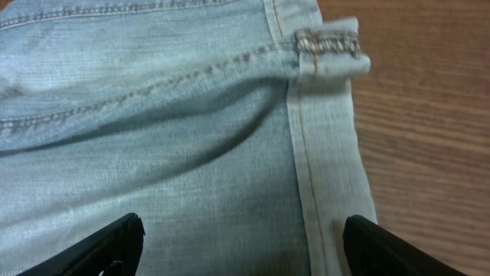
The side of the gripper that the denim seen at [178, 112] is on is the left.
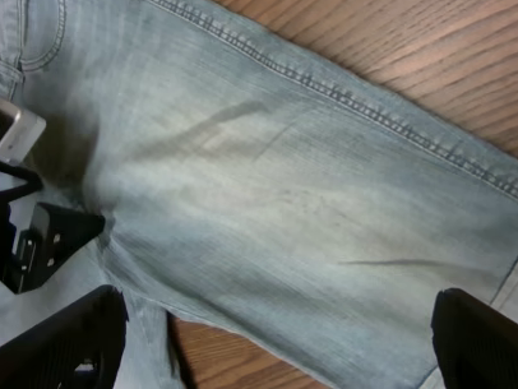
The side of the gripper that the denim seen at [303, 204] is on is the right.
